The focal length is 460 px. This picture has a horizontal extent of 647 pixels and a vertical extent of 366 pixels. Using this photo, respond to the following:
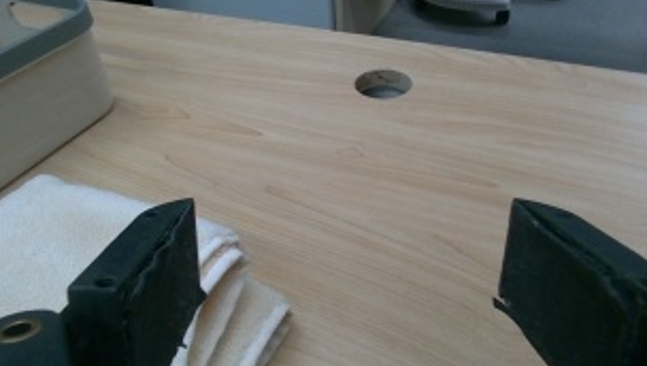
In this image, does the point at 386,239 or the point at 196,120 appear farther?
the point at 196,120

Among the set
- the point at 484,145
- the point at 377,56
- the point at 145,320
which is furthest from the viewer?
the point at 377,56

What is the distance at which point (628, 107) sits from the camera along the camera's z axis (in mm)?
357

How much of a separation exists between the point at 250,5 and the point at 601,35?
1228 mm

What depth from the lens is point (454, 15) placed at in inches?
73.04

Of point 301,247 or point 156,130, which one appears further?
point 156,130

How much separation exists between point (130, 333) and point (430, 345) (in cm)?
18.4

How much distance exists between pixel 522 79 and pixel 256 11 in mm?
1351

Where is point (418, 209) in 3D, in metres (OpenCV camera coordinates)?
(0.059, 0.017, 0.290)

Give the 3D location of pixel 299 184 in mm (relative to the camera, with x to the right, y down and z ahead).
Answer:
(-17, 1, 314)

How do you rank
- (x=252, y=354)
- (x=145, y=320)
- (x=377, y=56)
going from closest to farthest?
1. (x=145, y=320)
2. (x=252, y=354)
3. (x=377, y=56)

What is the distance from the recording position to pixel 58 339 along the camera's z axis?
0.059m

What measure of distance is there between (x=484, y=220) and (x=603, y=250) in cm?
21.1

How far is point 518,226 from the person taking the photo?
0.297ft

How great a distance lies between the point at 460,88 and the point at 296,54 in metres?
0.162

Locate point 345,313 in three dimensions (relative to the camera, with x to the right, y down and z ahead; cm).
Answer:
(1.1, 6.8, 23.7)

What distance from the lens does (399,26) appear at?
5.973 ft

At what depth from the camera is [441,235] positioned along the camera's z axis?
27.3 cm

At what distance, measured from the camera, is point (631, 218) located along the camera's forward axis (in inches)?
10.83

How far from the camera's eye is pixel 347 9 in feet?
5.093

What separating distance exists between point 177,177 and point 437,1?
68.05 inches

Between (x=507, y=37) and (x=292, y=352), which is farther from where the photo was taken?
(x=507, y=37)

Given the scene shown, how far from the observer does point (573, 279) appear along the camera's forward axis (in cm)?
7.5
